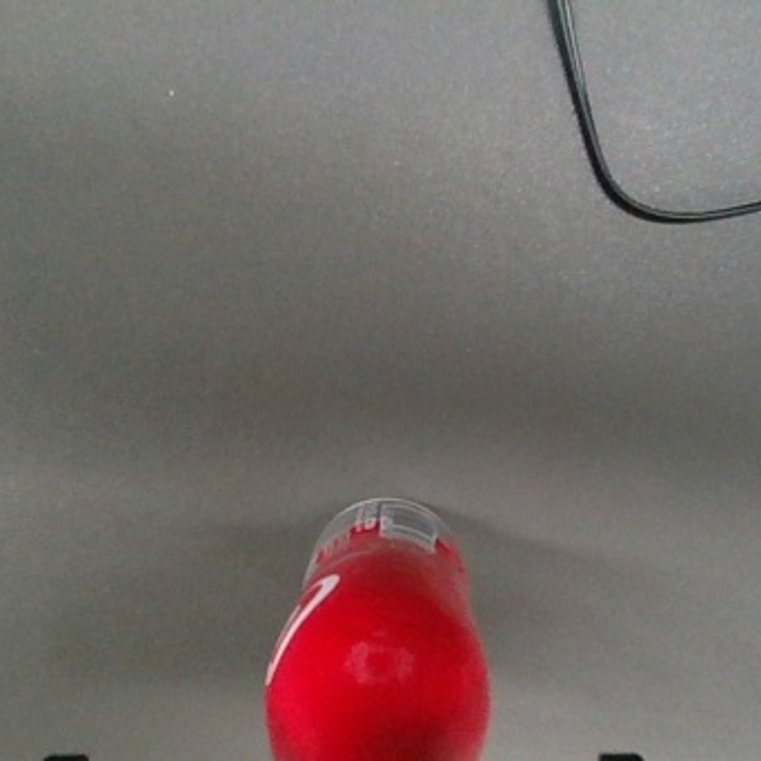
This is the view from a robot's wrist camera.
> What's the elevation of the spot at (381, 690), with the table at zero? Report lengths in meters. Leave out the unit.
0.124
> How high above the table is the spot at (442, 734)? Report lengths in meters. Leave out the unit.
0.126
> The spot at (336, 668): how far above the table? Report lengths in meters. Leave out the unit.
0.119
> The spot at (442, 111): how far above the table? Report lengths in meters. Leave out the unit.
0.000
